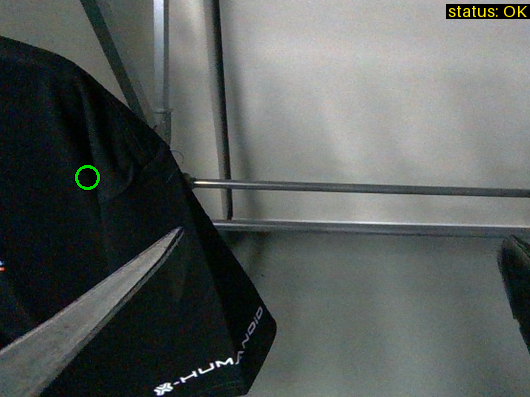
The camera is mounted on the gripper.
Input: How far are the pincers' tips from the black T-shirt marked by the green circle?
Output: Distance is 24.7 centimeters.
